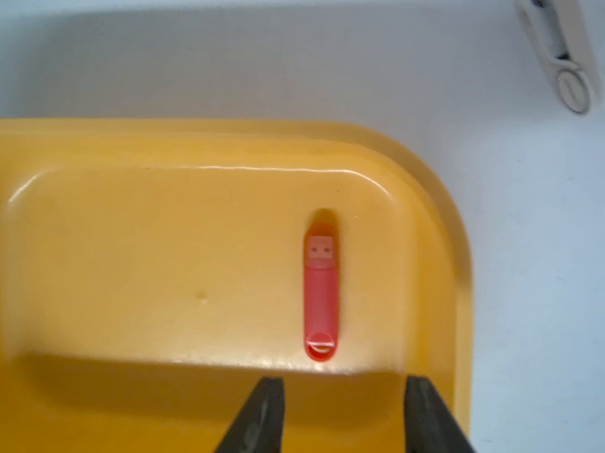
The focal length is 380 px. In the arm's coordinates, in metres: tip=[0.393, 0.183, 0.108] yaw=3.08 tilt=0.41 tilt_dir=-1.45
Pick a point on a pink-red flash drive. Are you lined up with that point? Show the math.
Pink-red flash drive: at (322, 292)
Where the gripper would land: (349, 279)
Gap right in the image: about -0.013 m
Gap up in the image: about -0.004 m
Image right, in the arm's axes = (cos(yaw), sin(yaw)) = (cos(3.08), sin(3.08)) = (-0.998, 0.062)
Image up, in the arm's axes = (-sin(yaw), cos(yaw)) = (-0.062, -0.998)
Move = gap right * image right + gap up * image up = -0.013 * (-0.998, 0.062) + (-0.004) * (-0.062, -0.998) = (0.013, 0.003) m
Target = tip + move = (0.393, 0.183) + (0.013, 0.003) = (0.406, 0.186) m
Length of the move = sqrt(0.013^2 + 0.003^2) = 0.013 m
Lined up (within 0.02 m)? 0.013 < 0.02, so yes
